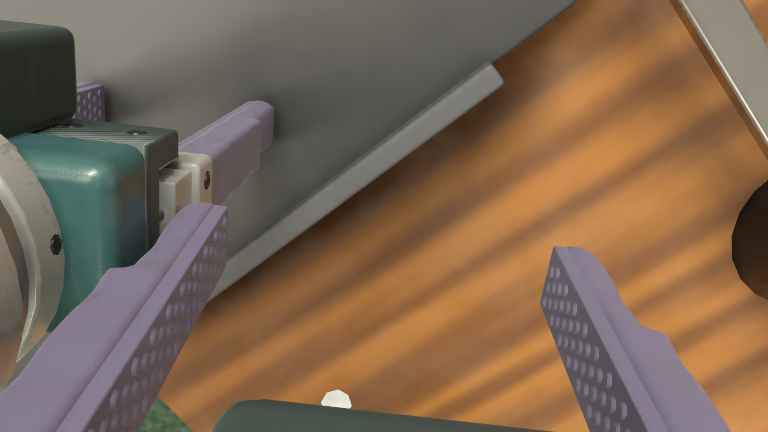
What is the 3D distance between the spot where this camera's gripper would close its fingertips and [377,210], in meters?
0.21

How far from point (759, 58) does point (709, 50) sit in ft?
0.07

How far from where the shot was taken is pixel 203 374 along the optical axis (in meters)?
0.42

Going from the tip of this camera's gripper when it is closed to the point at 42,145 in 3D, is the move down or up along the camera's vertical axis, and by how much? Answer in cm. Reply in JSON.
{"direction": "up", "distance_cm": 2.4}

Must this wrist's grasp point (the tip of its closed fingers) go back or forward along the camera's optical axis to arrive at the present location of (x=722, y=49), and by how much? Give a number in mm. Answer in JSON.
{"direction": "forward", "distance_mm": 124}

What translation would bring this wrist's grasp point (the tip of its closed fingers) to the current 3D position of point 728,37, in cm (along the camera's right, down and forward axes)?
(14.9, -8.8, 12.3)

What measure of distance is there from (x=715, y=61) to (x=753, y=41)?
0.02 meters

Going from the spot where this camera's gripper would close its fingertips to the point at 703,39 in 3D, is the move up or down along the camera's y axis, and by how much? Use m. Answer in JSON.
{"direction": "up", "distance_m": 0.087}

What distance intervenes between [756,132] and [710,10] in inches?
2.44

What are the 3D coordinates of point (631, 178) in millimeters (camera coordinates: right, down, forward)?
(137, -21, 369)

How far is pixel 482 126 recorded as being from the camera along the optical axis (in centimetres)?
36.3

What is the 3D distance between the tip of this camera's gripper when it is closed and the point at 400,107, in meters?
0.12

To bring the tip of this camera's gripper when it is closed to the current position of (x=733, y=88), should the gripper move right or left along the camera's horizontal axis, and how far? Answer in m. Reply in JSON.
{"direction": "right", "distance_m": 0.155}

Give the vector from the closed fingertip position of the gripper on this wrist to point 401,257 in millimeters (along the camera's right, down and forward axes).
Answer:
(9, 14, 223)

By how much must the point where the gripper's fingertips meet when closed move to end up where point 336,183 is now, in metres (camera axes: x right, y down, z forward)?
(-0.020, -0.023, 0.105)

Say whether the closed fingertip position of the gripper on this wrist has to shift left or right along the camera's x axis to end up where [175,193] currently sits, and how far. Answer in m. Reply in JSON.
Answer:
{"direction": "left", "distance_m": 0.051}

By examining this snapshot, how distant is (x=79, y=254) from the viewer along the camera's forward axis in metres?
0.13

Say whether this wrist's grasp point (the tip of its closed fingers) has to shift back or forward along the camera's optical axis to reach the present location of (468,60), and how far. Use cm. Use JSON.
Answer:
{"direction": "forward", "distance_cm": 9.6}

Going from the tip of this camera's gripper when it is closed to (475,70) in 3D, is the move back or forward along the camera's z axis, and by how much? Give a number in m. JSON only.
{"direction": "forward", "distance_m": 0.096}

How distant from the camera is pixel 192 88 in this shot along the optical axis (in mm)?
273
